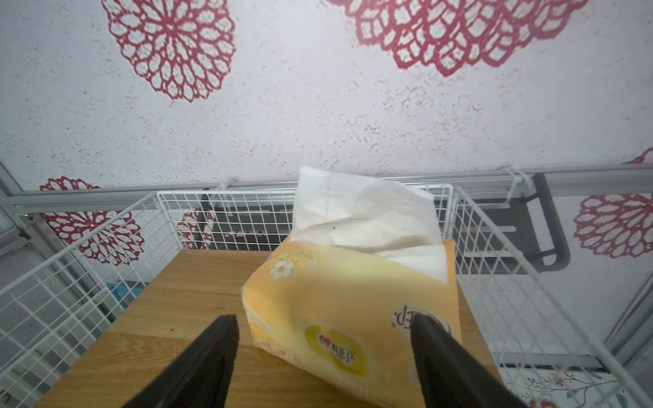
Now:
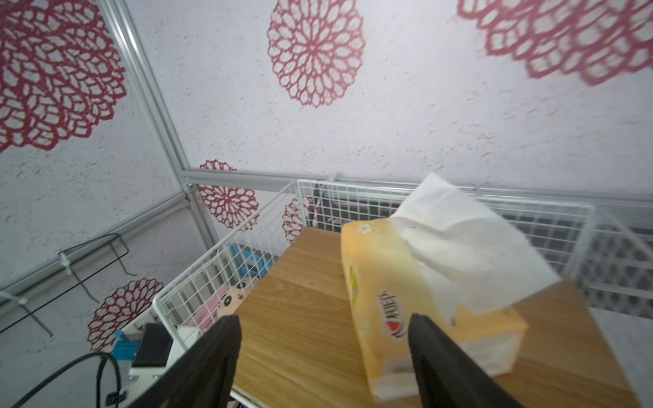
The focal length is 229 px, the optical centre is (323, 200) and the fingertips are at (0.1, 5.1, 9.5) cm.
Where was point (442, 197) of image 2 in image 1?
[328, 187]
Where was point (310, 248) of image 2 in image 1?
[179, 279]
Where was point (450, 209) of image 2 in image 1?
[341, 199]
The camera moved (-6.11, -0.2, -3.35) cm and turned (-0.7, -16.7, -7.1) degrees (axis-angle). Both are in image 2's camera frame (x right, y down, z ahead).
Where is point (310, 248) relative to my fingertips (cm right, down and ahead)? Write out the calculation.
In image 1: (179, 279)
Lens distortion: small
Corrected for the turn = (179, 279) rotated by (0.7, 16.7, 7.1) degrees = (253, 254)
Disparity in x = 253 − 310 = -57 px
Pixels from centre = 253 − 323 = -70 px
Depth = (focal length × move right − pixels from centre × move ahead) / disparity = (229 × (-6.11) − (-70) × (-3.35)) / (-57) = (-1399.19 − 234.5) / (-57) = -1633.69 / (-57) = 28.7 cm
Right of the camera ≈ -1.7 cm
Down from the camera ≈ 5.7 cm
From the fingertips = (right, down, depth) − fingertips = (-1.7, 5.7, 28.7) − (0.1, 5.1, 9.5) = (-1.8, 0.6, 19.2) cm
Between the fingers? no
